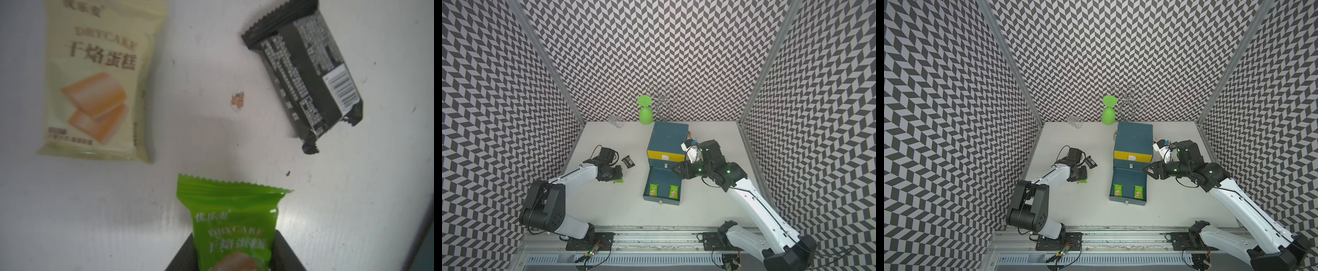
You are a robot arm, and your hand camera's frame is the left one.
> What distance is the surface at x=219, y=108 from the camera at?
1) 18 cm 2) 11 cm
2)
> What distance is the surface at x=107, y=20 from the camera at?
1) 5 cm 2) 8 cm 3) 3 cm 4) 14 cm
2)
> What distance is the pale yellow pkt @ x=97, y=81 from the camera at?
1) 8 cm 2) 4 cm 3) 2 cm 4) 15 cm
1)
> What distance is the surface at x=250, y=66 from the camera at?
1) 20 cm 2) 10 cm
2)
